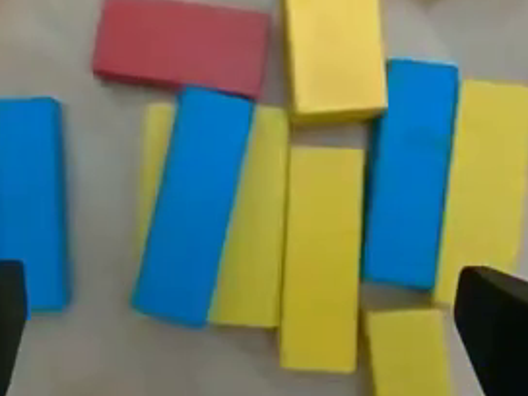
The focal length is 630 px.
A person stands in front of the camera, facing it. Which of their hands, left or right, is farther from the blue block @ (175, 282)? Return JSON. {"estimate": "left"}
To line the yellow bar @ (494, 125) up horizontally with the blue block @ (175, 282) in the image, which way should it slide, left or right? Return JSON. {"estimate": "left"}
Would a person facing the camera need to reach to their right to get the yellow bar? Return JSON. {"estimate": "no"}
